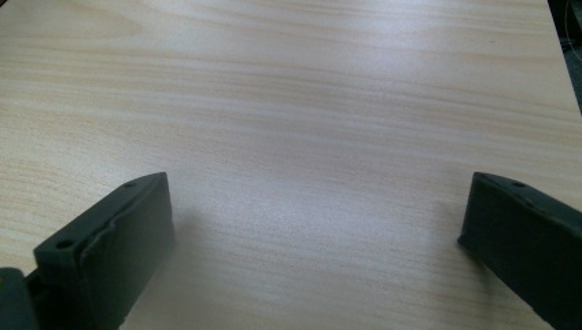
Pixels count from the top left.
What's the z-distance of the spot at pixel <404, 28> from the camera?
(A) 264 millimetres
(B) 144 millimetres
B

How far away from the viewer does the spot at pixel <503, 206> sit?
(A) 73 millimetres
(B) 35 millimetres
A

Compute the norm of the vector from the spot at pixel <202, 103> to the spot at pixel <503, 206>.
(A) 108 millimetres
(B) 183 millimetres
A

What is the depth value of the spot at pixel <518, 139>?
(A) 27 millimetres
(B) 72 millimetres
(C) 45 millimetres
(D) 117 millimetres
D

